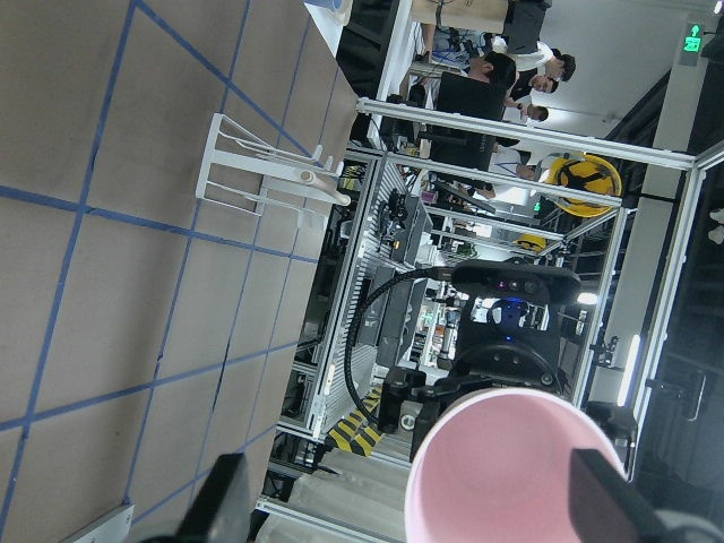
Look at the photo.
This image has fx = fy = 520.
pixel (326, 20) depth (from camera) (cm) ... 123.3
pixel (451, 406) camera depth (cm) ... 25.7
pixel (468, 287) range from camera (cm) ... 37.3
farther from lens, pixel (285, 108) or pixel (5, 269) ... pixel (285, 108)
depth of pixel (326, 151) (cm) ... 135.7
pixel (519, 451) depth from viewpoint (cm) ... 25.7
range pixel (326, 20) to pixel (451, 406) (cm) ... 118.6
